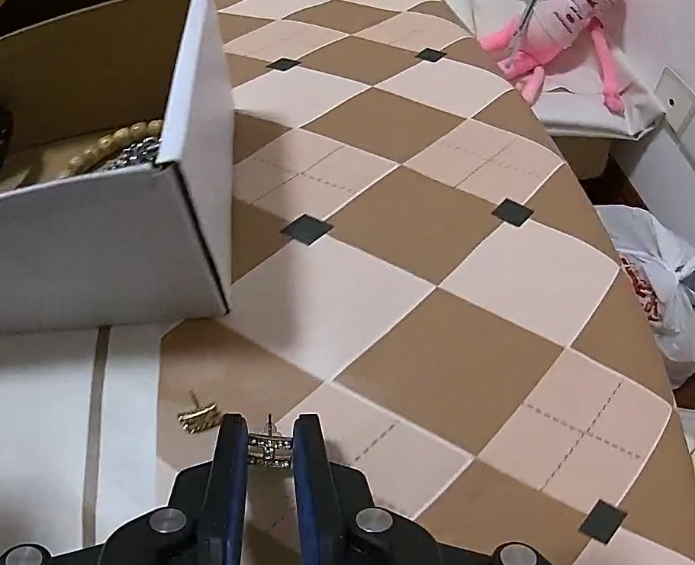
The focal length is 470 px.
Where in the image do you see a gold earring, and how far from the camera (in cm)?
(271, 448), 12.9 cm

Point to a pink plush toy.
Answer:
(563, 11)

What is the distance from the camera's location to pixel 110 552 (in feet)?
0.187

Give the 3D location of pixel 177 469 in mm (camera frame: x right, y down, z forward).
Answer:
(-50, 56, 127)

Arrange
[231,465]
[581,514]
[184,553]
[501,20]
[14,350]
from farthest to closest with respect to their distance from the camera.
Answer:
[501,20] → [14,350] → [581,514] → [231,465] → [184,553]

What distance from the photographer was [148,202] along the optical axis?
0.104 m

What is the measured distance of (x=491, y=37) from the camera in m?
0.703

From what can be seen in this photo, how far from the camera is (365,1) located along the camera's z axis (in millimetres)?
292

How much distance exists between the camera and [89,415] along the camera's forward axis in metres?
0.133

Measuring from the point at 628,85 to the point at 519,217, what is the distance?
0.667 metres

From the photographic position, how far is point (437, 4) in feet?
0.948

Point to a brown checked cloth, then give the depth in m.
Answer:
(426, 263), 0.169 m

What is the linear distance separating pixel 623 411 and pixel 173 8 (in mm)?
232

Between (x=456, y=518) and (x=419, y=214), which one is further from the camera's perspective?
(x=419, y=214)

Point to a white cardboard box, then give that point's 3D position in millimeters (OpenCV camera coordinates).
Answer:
(29, 263), at (-92, -7, 115)

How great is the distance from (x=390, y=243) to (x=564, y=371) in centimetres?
7.8

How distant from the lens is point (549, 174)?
0.197 m

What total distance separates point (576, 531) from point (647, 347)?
7.4 cm

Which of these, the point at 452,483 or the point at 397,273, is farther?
the point at 397,273

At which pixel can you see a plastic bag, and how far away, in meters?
(662, 286), 0.479 meters

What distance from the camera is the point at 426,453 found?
0.133m

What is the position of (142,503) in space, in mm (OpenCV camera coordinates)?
(-60, 66, 120)
